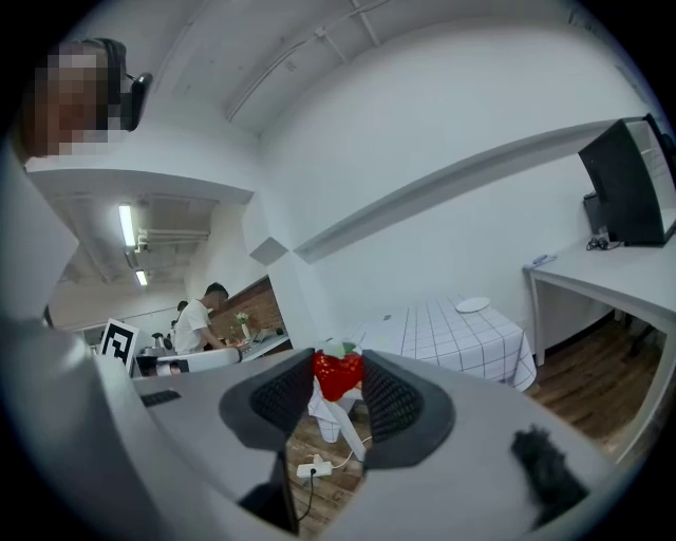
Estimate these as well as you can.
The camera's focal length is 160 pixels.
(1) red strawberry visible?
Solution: yes
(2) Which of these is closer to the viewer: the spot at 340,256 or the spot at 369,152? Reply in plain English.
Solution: Of the spot at 369,152 and the spot at 340,256, the one nearer the lens is the spot at 369,152.
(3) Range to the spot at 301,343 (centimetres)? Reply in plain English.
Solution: In camera coordinates, the spot at 301,343 has a depth of 136 cm.
